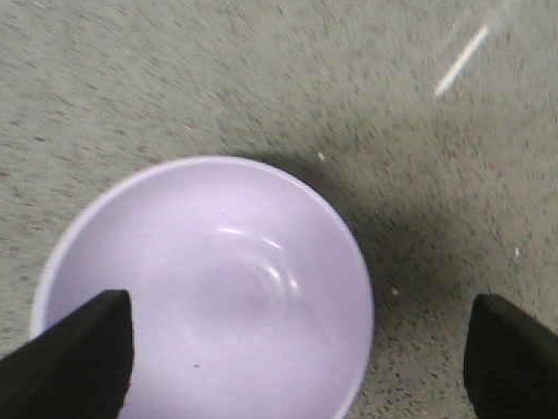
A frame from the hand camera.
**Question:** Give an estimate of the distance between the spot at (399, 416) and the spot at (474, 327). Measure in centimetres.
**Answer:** 17.7 cm

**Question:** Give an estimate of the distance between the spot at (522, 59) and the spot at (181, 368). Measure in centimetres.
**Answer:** 26.5 cm

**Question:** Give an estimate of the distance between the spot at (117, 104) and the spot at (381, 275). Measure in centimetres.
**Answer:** 16.9 cm

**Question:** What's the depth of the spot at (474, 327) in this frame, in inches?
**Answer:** 4.6 in

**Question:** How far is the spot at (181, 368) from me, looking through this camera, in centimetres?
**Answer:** 25.3 cm

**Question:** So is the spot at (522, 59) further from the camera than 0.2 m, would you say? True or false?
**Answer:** true

